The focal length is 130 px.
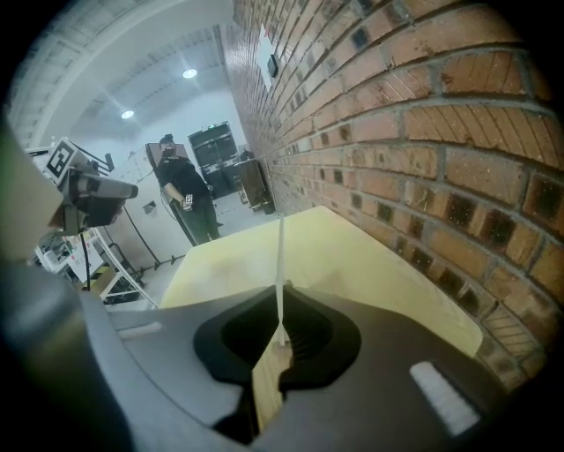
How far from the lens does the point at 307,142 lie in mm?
484

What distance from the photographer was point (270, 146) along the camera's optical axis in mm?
1122

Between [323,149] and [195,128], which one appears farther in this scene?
[195,128]

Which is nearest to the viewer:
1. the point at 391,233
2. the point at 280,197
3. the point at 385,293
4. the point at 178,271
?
the point at 385,293

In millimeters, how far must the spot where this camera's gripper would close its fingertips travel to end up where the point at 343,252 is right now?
250

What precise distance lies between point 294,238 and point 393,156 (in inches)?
12.66

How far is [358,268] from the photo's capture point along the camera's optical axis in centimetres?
24.8

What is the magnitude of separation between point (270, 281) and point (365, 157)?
351 millimetres

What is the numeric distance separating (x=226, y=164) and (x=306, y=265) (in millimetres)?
5580

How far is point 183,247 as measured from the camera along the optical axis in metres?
1.897

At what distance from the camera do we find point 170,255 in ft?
6.085

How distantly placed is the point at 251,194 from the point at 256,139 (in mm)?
1073

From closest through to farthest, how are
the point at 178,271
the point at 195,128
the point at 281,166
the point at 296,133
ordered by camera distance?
1. the point at 178,271
2. the point at 296,133
3. the point at 281,166
4. the point at 195,128

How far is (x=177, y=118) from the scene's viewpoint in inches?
133.70

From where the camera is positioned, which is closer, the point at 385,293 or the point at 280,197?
the point at 385,293

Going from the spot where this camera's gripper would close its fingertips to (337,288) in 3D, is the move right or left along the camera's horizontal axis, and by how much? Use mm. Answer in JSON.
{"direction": "right", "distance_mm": 110}

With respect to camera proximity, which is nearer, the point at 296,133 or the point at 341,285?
the point at 341,285

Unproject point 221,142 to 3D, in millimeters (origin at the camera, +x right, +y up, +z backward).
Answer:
(-2335, 3013, -4470)

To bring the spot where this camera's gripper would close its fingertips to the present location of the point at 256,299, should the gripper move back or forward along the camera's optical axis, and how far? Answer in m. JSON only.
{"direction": "back", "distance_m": 0.024}

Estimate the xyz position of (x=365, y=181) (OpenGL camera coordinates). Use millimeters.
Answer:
(202, 95, -287)

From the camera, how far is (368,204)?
301mm

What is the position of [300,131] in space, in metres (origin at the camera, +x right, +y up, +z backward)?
(0.076, 0.377, -0.505)

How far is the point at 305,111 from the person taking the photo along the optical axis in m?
0.400

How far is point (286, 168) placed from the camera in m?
0.905

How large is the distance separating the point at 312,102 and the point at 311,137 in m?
0.123

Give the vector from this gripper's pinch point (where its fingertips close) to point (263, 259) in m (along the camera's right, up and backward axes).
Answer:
(-0.045, -0.054, -0.246)

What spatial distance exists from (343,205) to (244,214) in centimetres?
282.8
